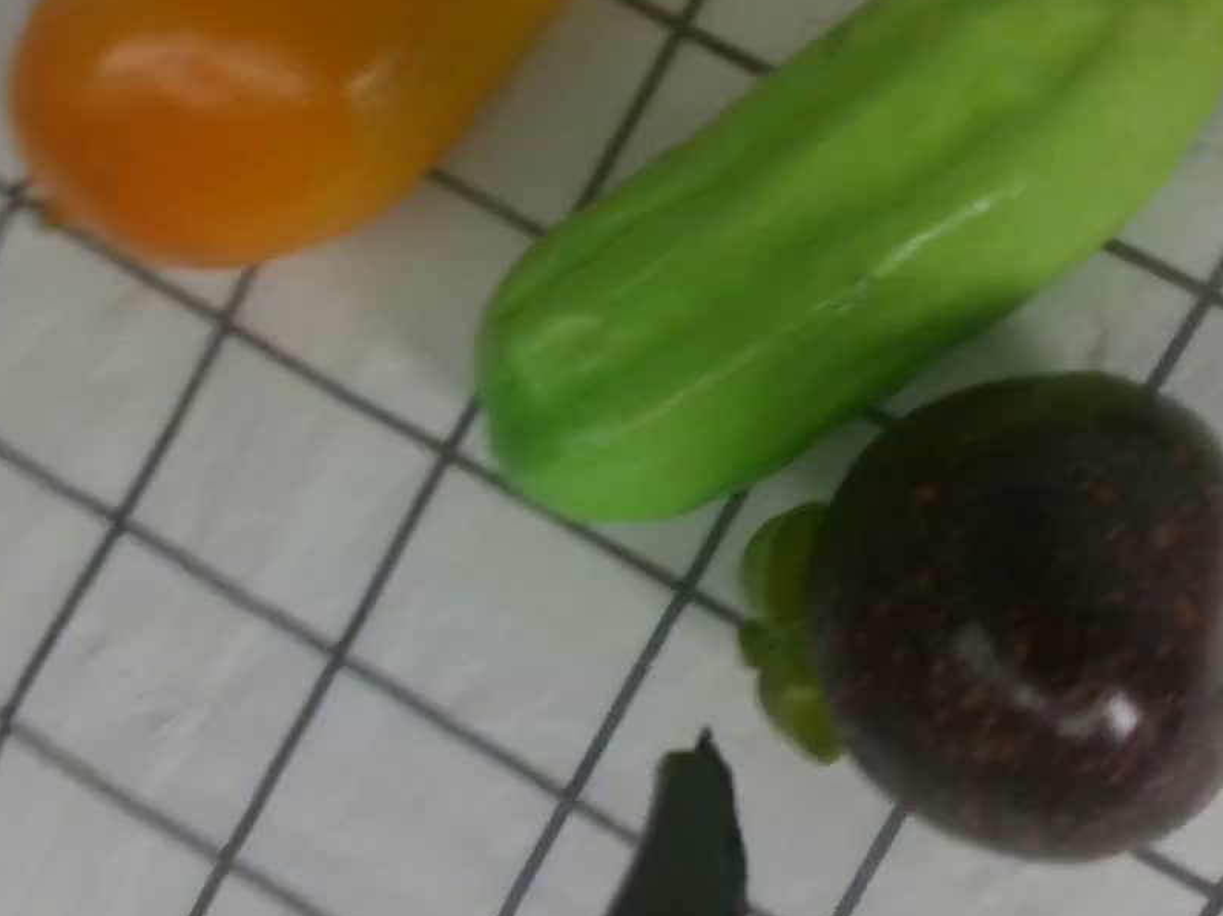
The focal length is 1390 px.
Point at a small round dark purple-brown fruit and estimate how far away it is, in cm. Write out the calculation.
Position in the image: (1033, 619)
Edge pixels: (931, 825), (1116, 378)
Apparent span = sqrt((1116 - 931)^2 + (825 - 378)^2) = 484 px
True span ≈ 6.3 cm
Depth = focal length * true span / apparent span = 1390 * 6.3 / 484 = 18.1 cm
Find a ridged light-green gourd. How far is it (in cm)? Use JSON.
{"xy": [855, 218], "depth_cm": 19.1}
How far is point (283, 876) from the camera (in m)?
0.249
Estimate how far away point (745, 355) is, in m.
0.194
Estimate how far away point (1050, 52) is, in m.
0.191
